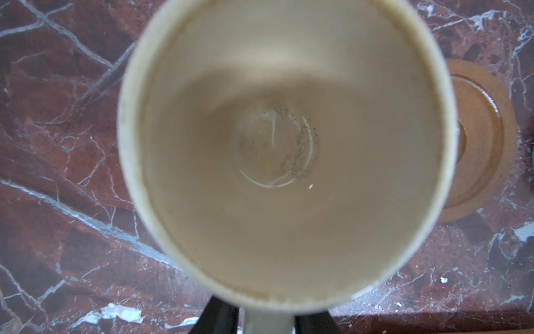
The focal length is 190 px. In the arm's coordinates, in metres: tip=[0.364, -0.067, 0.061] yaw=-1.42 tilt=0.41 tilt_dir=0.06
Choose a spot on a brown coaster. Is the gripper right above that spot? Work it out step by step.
Brown coaster: pixel (486, 117)
Spot straight below the gripper: (261, 231)
Error right in the image ≈ 0.164 m
Error up in the image ≈ 0.081 m
Image right, in the arm's axes = (cos(yaw), sin(yaw)) = (cos(-1.42), sin(-1.42)) = (0.150, -0.989)
Image up, in the arm's axes = (-sin(yaw), cos(yaw)) = (0.989, 0.150)
Move = error right * image right + error up * image up = 0.164 * (0.150, -0.989) + 0.081 * (0.989, 0.150) = (0.105, -0.150) m
Goal = tip + move = (0.364, -0.067) + (0.105, -0.150) = (0.469, -0.217) m
Length of the move = sqrt(0.105^2 + (-0.150)^2) = 0.183 m
Lined up (within 0.02 m)? 0.183 >= 0.02, so no
